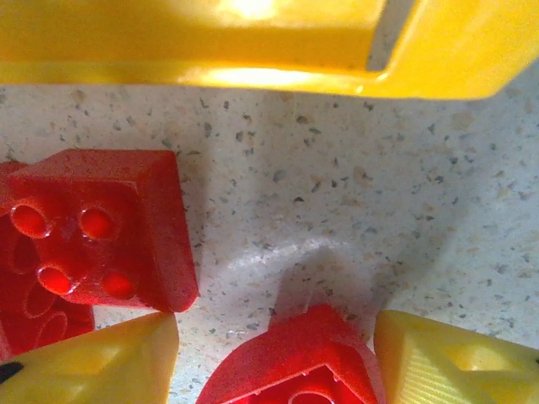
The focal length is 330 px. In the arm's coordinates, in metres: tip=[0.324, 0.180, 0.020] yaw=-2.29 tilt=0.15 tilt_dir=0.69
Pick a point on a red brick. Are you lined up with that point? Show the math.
Red brick: at (290, 370)
Going straight down, the gripper lands at: (275, 327)
Error right in the picture: about 0.006 m
Error up in the picture: about -0.002 m
Picture right, in the arm's axes = (cos(yaw), sin(yaw)) = (cos(-2.29), sin(-2.29)) = (-0.659, -0.752)
Picture up, in the arm's axes = (-sin(yaw), cos(yaw)) = (0.752, -0.659)
Move = error right * picture right + error up * picture up = 0.006 * (-0.659, -0.752) + (-0.002) * (0.752, -0.659) = (-0.005, -0.003) m
Goal = tip + move = (0.324, 0.180) + (-0.005, -0.003) = (0.319, 0.177) m
Length of the move = sqrt((-0.005)^2 + (-0.003)^2) = 0.006 m
Lined up (within 0.02 m)? 0.006 < 0.02, so yes
